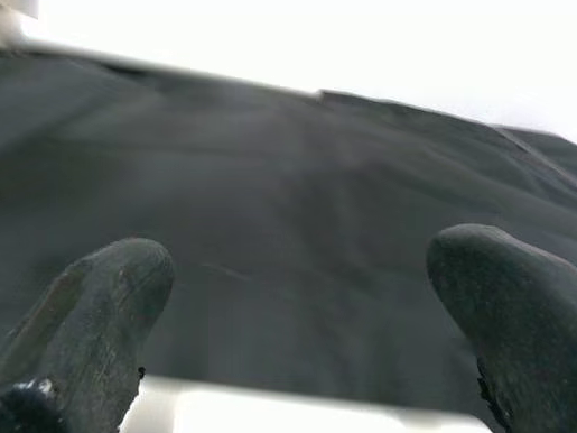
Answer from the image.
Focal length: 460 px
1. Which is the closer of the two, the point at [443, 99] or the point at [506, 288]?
The point at [506, 288].
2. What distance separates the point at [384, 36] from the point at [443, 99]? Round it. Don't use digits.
Twelve centimetres.
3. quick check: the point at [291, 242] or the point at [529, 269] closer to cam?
The point at [529, 269].
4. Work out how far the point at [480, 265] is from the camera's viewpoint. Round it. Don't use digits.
Nine centimetres.
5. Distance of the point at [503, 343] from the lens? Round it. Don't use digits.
Eight centimetres.
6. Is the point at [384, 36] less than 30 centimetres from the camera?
No.
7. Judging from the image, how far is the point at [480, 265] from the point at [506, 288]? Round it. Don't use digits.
One centimetre.
